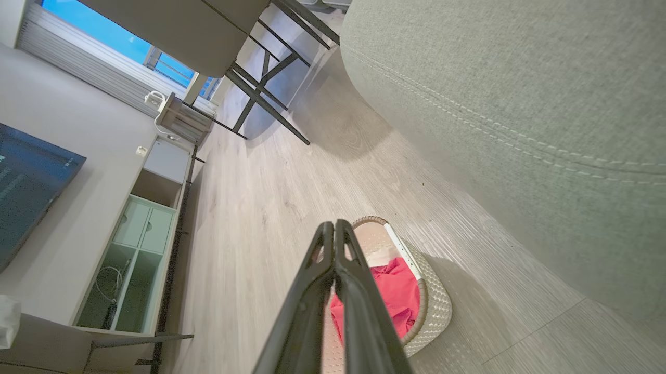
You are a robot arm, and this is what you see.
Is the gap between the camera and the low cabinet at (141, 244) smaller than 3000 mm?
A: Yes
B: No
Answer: A: Yes
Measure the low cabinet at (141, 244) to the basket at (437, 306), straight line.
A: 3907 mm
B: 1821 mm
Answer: B: 1821 mm
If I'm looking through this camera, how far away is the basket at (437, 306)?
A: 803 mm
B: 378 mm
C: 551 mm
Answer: B: 378 mm
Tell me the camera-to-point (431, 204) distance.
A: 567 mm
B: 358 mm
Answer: A: 567 mm
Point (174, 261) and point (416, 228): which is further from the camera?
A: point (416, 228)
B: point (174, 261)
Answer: B: point (174, 261)
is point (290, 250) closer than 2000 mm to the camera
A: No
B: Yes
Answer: B: Yes
